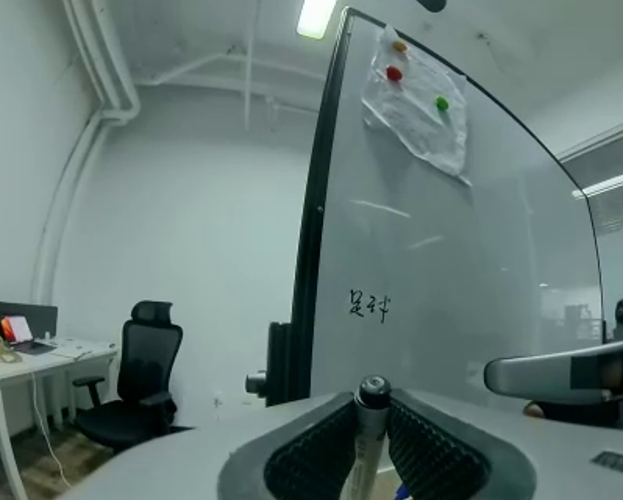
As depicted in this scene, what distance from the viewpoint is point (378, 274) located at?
0.240 m

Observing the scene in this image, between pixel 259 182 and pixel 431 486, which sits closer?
pixel 431 486

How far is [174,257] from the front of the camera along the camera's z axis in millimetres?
1931

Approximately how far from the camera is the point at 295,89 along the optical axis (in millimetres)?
2362

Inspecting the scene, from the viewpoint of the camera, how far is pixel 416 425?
67 millimetres

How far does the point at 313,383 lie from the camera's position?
7.80 inches

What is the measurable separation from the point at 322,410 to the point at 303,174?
2.474 metres

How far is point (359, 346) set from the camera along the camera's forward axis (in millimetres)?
217

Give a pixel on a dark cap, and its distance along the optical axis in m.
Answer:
(375, 389), 0.089 m

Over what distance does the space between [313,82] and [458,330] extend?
9.075 feet

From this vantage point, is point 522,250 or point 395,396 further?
point 522,250

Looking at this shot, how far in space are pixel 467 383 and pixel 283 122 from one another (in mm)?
2810

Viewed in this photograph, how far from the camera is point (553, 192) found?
44.3 cm

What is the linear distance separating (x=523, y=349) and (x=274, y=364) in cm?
41.6

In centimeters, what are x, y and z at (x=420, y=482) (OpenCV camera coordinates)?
(3.7, 9.1, 5.9)

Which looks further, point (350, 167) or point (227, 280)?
point (227, 280)

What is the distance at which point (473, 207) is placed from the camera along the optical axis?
0.309 meters

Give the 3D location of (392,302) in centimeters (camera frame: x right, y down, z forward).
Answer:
(8.6, 5.6, 23.7)
